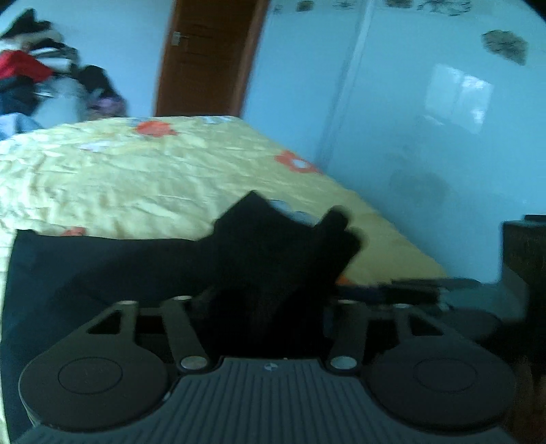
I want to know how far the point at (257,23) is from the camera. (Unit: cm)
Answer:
It's about 106.5 centimetres away.
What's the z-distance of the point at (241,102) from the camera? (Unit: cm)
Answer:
Around 132.6 centimetres.
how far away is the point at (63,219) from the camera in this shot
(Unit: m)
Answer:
The point at (63,219) sits about 0.203 metres away.
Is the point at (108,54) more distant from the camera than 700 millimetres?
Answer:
yes
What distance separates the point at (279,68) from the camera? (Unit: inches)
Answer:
Approximately 39.8 inches.
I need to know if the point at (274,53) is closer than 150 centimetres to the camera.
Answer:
yes
